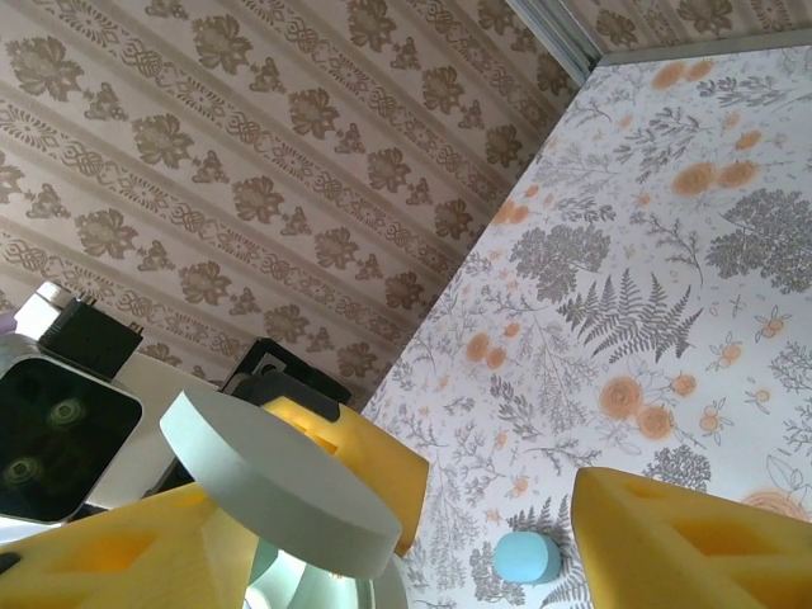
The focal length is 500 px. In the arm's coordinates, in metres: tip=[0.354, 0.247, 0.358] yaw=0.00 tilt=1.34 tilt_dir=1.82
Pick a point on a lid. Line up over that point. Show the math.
Lid: pixel (281, 487)
Going straight down, the gripper lands at: (416, 492)
Gap right in the image ≈ 0.004 m
Gap up in the image ≈ -0.009 m
Image right, in the arm's axes = (cos(yaw), sin(yaw)) = (cos(0.00), sin(0.00)) = (1.000, 0.000)
Image up, in the arm's axes = (-sin(yaw), cos(yaw)) = (0.000, 1.000)
Move = gap right × image right + gap up × image up = 0.004 × (1.000, 0.000) + (-0.009) × (0.000, 1.000) = (0.004, -0.009) m
Goal = tip + move = (0.354, 0.247) + (0.004, -0.009) = (0.358, 0.238) m
Length of the move = √(0.004² + (-0.009)²) = 0.010 m
Lined up already (within 0.02 m)? 0.010 < 0.02, so yes
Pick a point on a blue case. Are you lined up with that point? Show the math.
Blue case: pixel (527, 556)
Going straight down, the gripper lands at: (416, 492)
Gap right in the image ≈ -0.197 m (measured in the arm's xy plane; from this camera angle, the point appears right of the landing spot)
Gap up in the image ≈ 0.109 m (measured in the arm's xy plane; from this camera angle, the point appears below the landing spot)
Image right, in the arm's axes = (cos(yaw), sin(yaw)) = (cos(0.00), sin(0.00)) = (1.000, 0.000)
Image up, in the arm's axes = (-sin(yaw), cos(yaw)) = (0.000, 1.000)
Move = gap right × image right + gap up × image up = -0.197 × (1.000, 0.000) + 0.109 × (0.000, 1.000) = (-0.197, 0.109) m
Goal = tip + move = (0.354, 0.247) + (-0.197, 0.109) = (0.157, 0.356) m
Length of the move = √((-0.197)² + 0.109²) = 0.225 m
Lined up (within 0.02 m)? 0.225 ≥ 0.02, so no
